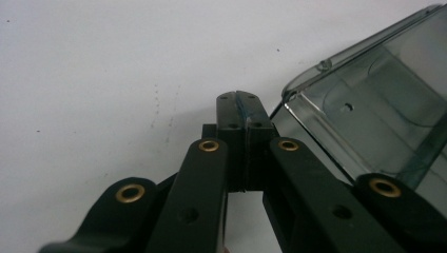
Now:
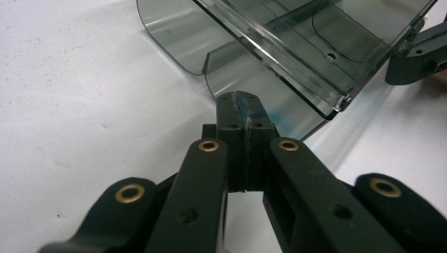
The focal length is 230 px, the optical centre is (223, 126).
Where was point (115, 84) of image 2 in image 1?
[378, 149]
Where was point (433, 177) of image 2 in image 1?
out of view
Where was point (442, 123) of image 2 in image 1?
out of view
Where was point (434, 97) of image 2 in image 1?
out of view
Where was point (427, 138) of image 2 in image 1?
out of view
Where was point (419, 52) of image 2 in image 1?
out of view
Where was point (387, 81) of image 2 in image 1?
out of view
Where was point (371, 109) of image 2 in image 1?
out of view
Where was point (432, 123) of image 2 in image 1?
out of view
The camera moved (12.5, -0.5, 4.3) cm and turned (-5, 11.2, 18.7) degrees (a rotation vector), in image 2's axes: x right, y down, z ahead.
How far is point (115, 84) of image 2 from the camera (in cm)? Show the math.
In image 1: (378, 149)
Lens distortion: small
With the camera's turn undone = (378, 149) rotated by (5, -11.2, -18.7) degrees = (317, 89)
Parallax in x = 317 - 115 = 202 px
Pixels from centre = 317 - 223 = 94 px
Depth = (focal length × move right - pixels from centre × move ahead) / parallax = (230 × 12.5 - 94 × 4.3) / 202 = (2875 - 404.2) / 202 = 2470.8 / 202 = 12.2 cm
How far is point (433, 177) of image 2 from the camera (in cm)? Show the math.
In image 1: out of view, so can't triangulate
Depth ≈ 15.0 cm
